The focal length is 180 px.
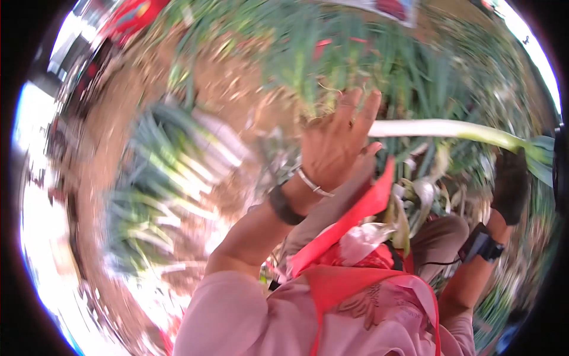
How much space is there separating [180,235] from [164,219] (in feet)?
0.482

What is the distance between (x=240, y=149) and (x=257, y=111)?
21.6 cm

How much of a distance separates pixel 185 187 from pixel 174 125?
42.0cm

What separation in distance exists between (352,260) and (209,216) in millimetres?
734

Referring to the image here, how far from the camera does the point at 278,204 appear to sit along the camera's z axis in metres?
0.250

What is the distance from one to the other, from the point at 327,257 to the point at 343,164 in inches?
8.93

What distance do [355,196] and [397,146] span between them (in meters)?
0.438

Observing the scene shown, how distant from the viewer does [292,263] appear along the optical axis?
390 millimetres

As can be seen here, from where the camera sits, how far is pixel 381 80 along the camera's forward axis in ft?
2.420

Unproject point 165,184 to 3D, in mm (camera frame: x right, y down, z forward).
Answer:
(-713, 74, 862)

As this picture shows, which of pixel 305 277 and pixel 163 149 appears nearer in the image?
pixel 305 277

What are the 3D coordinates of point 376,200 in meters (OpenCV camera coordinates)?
(0.185, 0.061, 0.356)

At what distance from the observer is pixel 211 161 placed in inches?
35.08

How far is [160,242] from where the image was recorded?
810mm

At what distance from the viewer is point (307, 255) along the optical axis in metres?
0.363

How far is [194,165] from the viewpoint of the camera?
33.46 inches

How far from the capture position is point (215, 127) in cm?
96.2

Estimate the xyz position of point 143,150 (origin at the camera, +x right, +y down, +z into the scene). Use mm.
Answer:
(-925, -136, 873)

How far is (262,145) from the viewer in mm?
917
